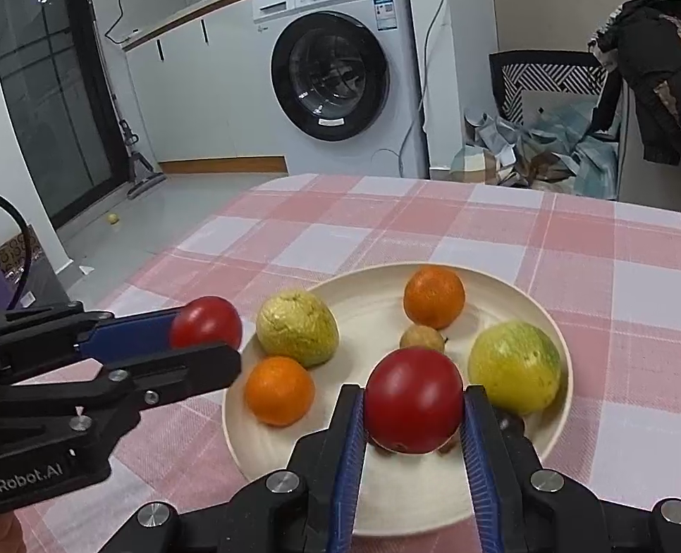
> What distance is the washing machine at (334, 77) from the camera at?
roughly 5.0 feet
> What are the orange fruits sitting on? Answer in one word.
Plate
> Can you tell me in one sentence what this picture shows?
Black robot grippers hold round red items near a pale plate of orange and yellow-green fruit on a pink and white checked tablecloth, with a washing machine in the background.
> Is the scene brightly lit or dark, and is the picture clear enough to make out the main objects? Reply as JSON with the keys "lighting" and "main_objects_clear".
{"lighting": "bright", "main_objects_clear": true}
